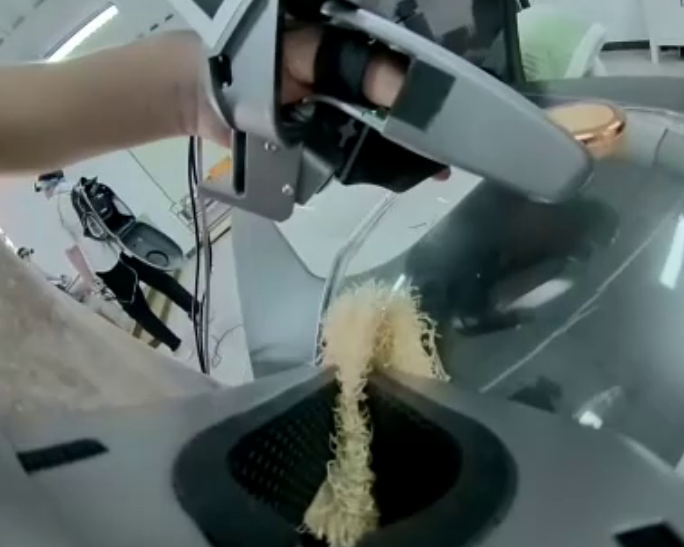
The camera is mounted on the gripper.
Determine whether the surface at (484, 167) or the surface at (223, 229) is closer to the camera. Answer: surface at (484, 167)
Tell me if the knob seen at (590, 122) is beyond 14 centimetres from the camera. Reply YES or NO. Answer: NO
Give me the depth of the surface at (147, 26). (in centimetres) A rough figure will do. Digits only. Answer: 217
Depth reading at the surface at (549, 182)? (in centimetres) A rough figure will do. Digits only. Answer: 7
